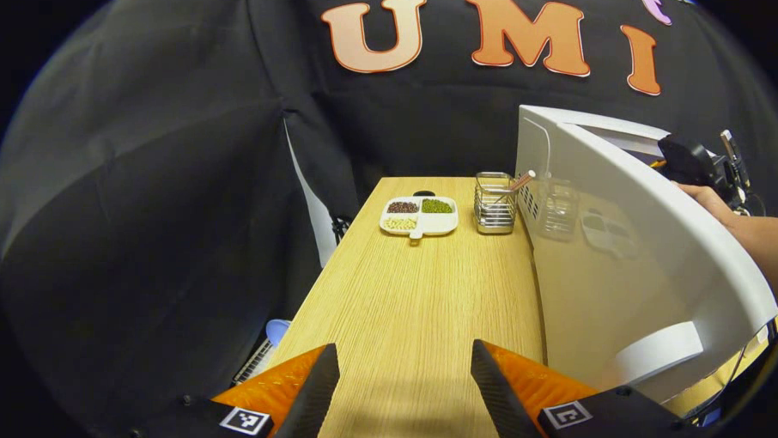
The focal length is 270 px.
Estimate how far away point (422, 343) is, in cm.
31.5
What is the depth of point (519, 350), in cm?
28.4
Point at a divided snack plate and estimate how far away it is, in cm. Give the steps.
Location: (435, 224)
Opposite edges: (379, 219), (457, 217)
Apparent size = √((457 - 379)² + (219 - 217)²) = 78 px
True size ≈ 16.4 cm
Depth = focal length · true size / apparent size = 270 · 16.4 / 78 = 56.8 cm
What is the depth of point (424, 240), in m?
0.522
